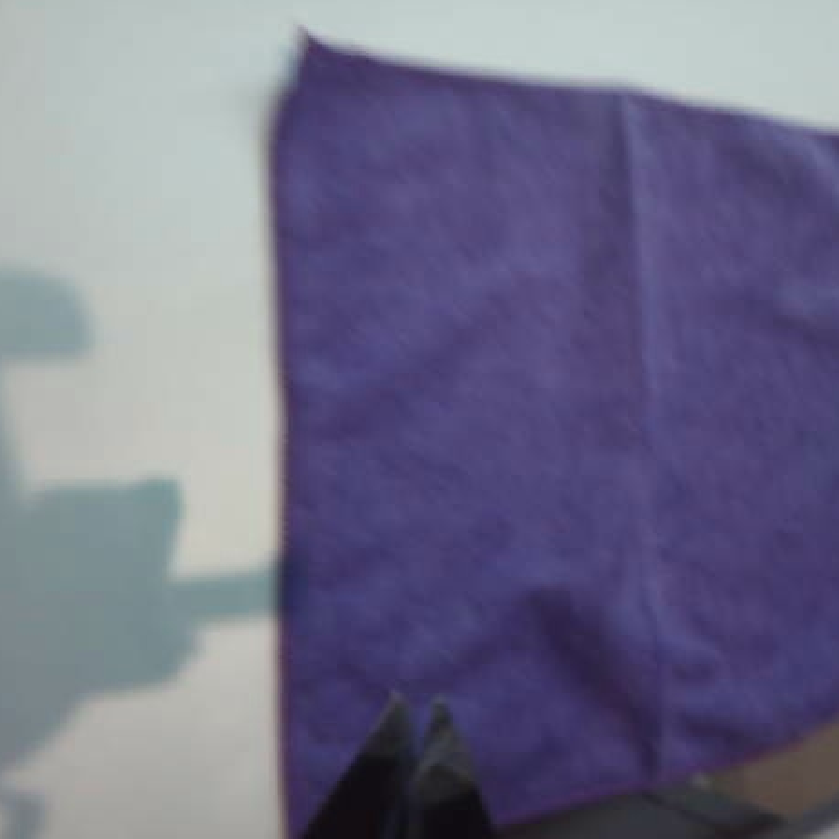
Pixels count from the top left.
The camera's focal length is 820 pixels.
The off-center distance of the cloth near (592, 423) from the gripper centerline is 5 centimetres to the right.
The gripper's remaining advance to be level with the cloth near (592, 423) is 23 centimetres.
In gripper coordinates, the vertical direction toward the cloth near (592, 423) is down.
